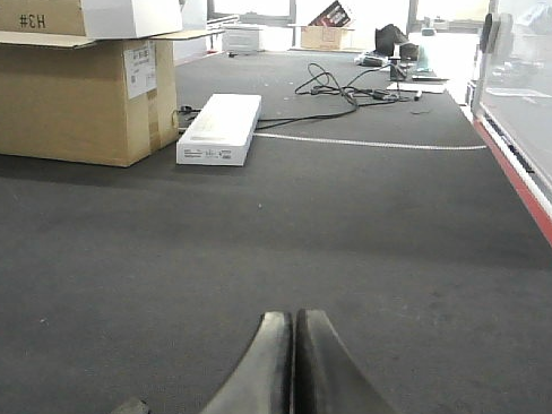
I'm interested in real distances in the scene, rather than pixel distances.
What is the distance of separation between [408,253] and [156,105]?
0.68 meters

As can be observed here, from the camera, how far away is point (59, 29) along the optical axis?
129.5 centimetres

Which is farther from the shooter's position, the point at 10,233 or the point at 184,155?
the point at 184,155

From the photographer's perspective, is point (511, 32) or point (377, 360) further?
point (511, 32)

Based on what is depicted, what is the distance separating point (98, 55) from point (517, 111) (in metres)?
0.94

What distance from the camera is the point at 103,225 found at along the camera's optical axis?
0.85m

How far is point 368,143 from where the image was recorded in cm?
136.4

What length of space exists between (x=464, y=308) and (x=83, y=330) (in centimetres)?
42.6

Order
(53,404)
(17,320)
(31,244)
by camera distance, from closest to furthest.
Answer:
(53,404) → (17,320) → (31,244)

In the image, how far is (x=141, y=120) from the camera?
1152 millimetres

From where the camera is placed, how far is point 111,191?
1.00 metres

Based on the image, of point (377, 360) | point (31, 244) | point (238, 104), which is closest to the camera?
point (377, 360)

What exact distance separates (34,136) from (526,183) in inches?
38.61

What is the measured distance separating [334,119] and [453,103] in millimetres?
523

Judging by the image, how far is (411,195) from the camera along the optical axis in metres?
1.01

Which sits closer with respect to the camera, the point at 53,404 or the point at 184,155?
the point at 53,404

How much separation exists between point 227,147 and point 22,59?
1.379 ft

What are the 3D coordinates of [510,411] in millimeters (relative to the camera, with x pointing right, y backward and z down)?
(207, -488, 180)

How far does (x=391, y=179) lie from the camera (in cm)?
110.4

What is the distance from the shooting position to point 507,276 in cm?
72.6

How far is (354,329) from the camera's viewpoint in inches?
23.74

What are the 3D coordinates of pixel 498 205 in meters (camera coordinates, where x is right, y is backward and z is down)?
(0.389, -0.973, -0.003)

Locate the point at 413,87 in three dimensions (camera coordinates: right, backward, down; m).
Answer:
(0.537, -2.182, -0.467)
